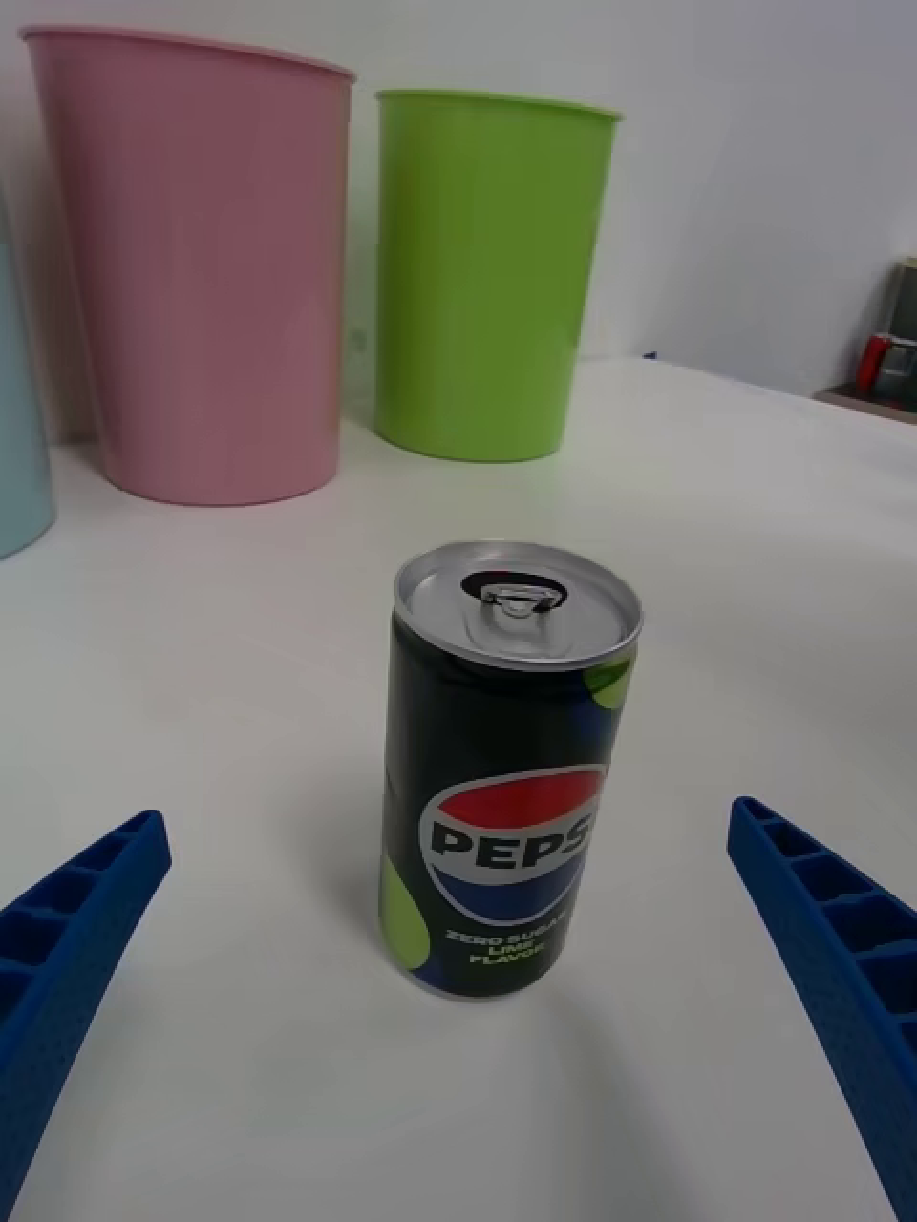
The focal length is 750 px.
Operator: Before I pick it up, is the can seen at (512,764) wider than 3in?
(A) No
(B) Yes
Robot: A
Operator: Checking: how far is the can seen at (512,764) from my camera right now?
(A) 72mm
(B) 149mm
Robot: B
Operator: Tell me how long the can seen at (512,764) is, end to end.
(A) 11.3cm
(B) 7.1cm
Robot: A
